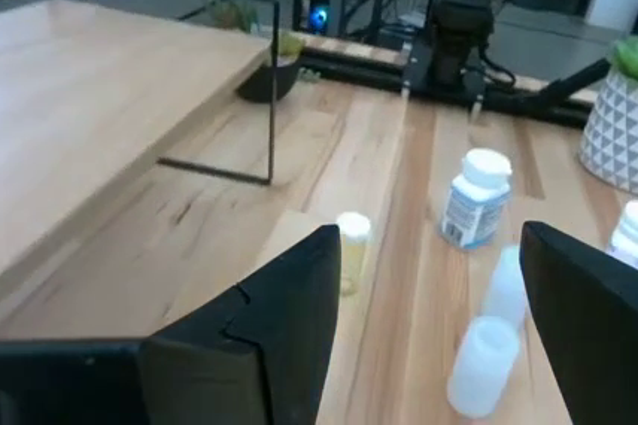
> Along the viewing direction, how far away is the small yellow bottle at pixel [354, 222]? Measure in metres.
0.354 metres
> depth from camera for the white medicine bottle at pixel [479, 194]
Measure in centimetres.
41.5 centimetres
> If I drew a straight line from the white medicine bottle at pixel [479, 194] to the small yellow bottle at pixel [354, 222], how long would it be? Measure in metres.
0.121 metres
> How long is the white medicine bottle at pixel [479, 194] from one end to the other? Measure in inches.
3.6 inches
